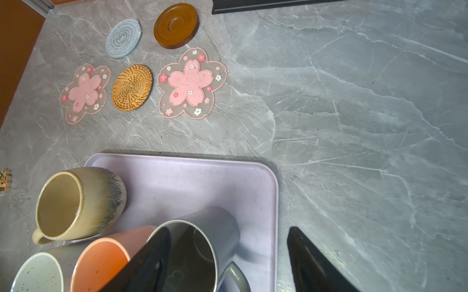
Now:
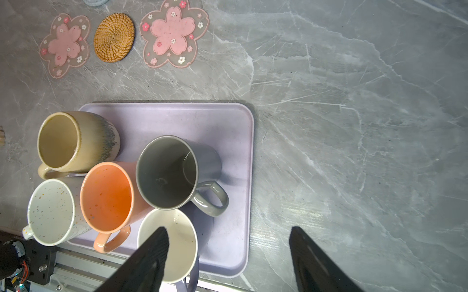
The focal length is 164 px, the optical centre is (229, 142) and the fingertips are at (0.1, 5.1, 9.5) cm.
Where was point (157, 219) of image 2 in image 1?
out of view
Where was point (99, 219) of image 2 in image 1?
out of view
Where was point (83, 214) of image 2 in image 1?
out of view
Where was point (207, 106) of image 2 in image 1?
[223, 164]
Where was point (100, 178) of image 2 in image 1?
[97, 256]
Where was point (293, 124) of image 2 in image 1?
[324, 190]
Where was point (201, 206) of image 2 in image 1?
out of view
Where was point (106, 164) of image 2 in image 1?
[106, 240]
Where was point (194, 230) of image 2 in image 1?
out of view
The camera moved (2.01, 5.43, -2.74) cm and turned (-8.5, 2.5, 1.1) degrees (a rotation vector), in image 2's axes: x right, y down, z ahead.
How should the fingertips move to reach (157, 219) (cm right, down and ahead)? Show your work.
In image 1: out of view, so can't triangulate
Depth by eye ≈ 24.1 cm
Right of the camera ≈ -10.5 cm
Down from the camera ≈ 10.5 cm
From the fingertips = (right, down, depth) - fingertips = (-10.5, 10.5, 24.1) - (0.1, 5.1, 9.5) = (-10.6, 5.4, 14.6) cm
Between the fingers? no
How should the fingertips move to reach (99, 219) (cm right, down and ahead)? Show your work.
In image 1: out of view, so can't triangulate
Depth by eye ≈ 23.7 cm
Right of the camera ≈ -18.7 cm
Down from the camera ≈ 10.4 cm
From the fingertips = (right, down, depth) - fingertips = (-18.7, 10.4, 23.7) - (0.1, 5.1, 9.5) = (-18.8, 5.3, 14.2) cm
Between the fingers? no
